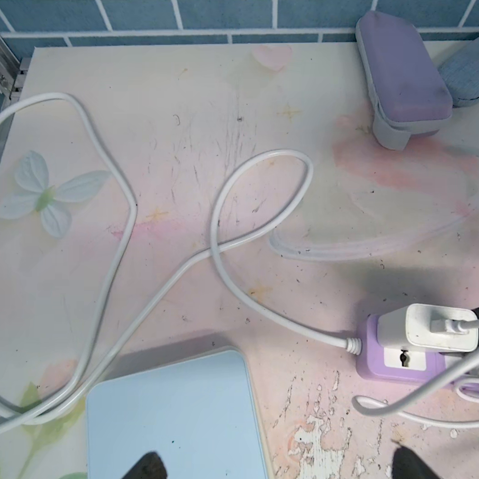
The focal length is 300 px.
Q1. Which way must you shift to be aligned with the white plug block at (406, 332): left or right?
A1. right

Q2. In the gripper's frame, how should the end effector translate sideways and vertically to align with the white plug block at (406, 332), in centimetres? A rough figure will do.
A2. right by 8; down by 3

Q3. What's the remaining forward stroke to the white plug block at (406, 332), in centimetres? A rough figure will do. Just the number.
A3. 10

